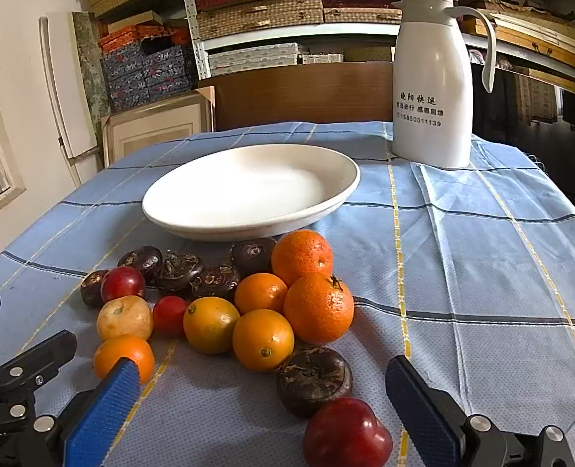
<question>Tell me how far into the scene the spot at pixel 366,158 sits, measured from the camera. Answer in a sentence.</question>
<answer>The spot at pixel 366,158 has a depth from the camera of 48.2 centimeters.</answer>
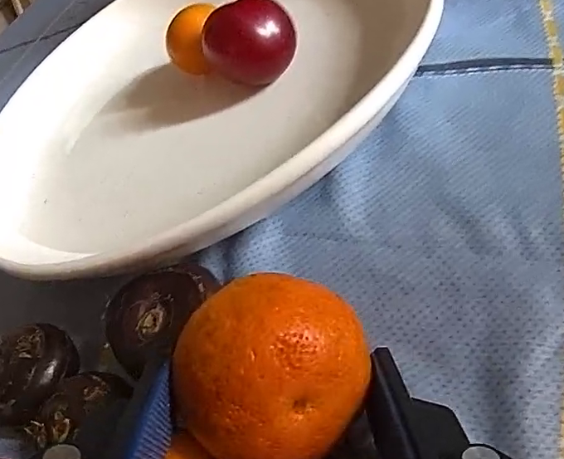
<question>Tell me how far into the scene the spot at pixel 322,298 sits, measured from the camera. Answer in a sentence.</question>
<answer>The spot at pixel 322,298 has a depth from the camera of 11.0 centimeters.</answer>
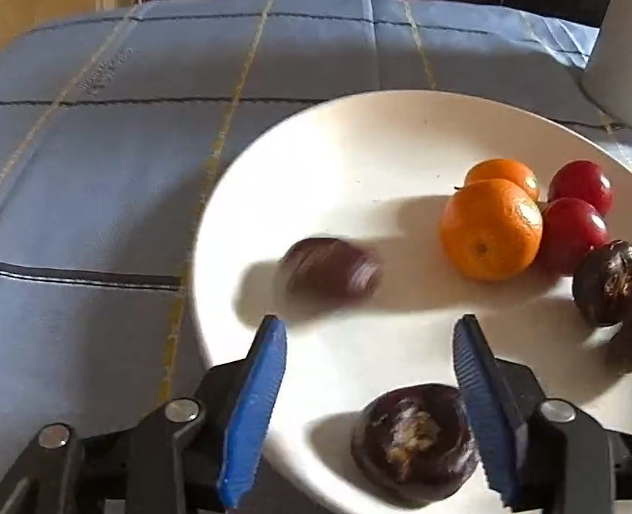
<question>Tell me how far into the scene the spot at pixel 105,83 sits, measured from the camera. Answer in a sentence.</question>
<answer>The spot at pixel 105,83 has a depth from the camera of 32.6 centimeters.</answer>
